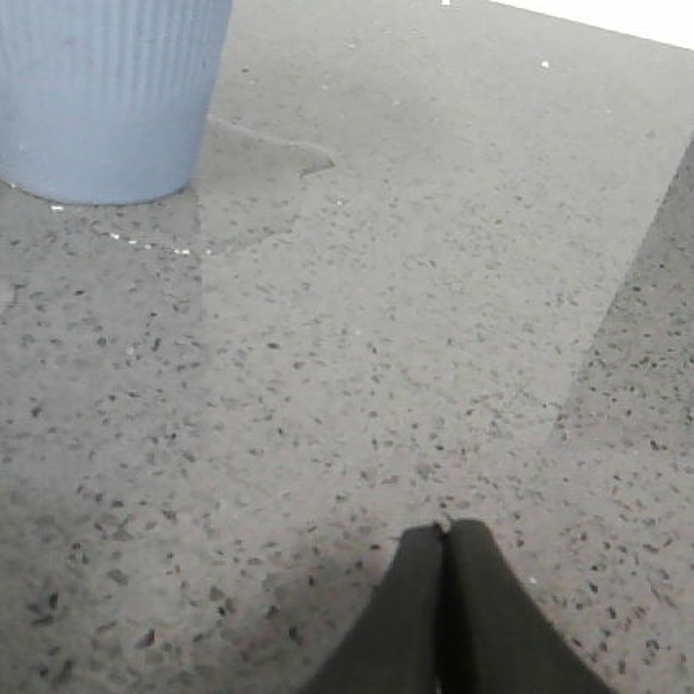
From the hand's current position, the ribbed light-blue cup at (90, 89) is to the left.
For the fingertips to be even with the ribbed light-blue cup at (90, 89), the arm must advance 10.5 cm.
